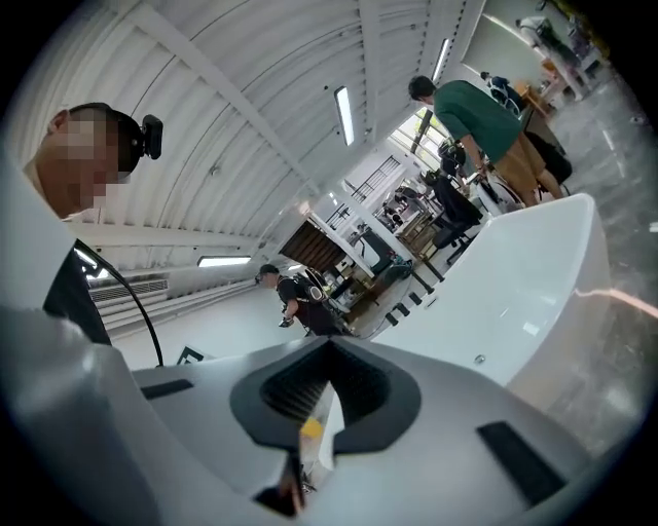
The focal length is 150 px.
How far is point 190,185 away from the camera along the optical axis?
129.8cm

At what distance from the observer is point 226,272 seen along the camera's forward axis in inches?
124.76

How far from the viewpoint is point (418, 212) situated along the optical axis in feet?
9.451

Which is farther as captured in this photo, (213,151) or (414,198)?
(414,198)

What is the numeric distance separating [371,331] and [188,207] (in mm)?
3122

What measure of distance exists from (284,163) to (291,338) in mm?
3956

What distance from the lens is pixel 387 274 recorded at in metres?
3.306

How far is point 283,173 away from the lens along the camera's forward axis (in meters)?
2.315

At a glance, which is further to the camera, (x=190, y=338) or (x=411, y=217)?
(x=411, y=217)

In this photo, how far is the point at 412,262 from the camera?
306.8 centimetres

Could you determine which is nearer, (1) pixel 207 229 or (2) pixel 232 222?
(1) pixel 207 229

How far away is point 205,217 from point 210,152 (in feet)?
2.984

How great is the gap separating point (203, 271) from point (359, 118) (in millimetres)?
4221

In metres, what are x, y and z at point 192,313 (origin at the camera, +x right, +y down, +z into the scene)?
(-2.598, 1.015, 2.371)

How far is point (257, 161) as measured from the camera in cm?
178.5

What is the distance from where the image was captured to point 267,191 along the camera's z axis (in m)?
2.383

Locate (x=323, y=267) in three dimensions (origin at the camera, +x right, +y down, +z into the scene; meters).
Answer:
(-0.132, 0.201, 4.949)
